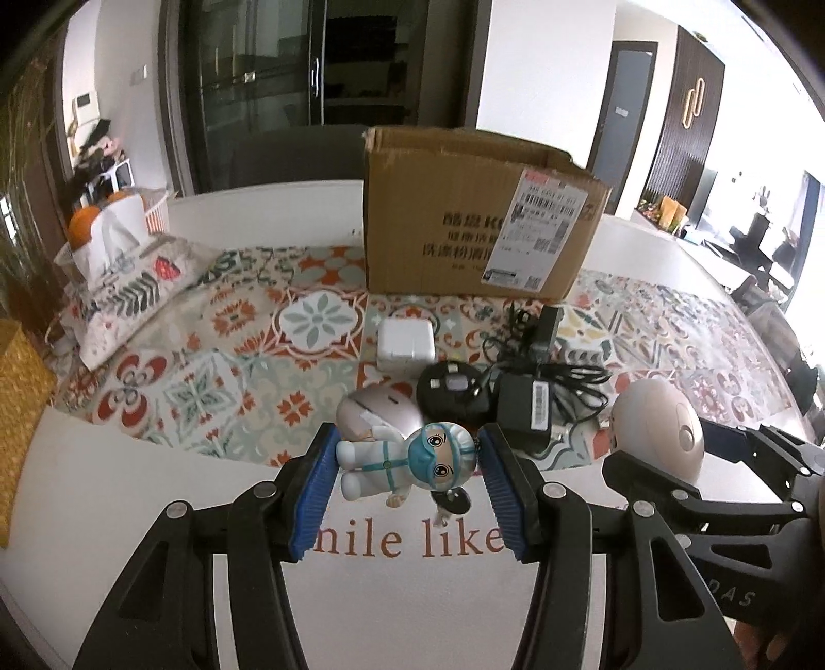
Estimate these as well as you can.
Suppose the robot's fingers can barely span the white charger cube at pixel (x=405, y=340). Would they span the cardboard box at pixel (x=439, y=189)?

no

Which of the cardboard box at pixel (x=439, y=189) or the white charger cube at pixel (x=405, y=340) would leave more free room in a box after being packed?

the white charger cube

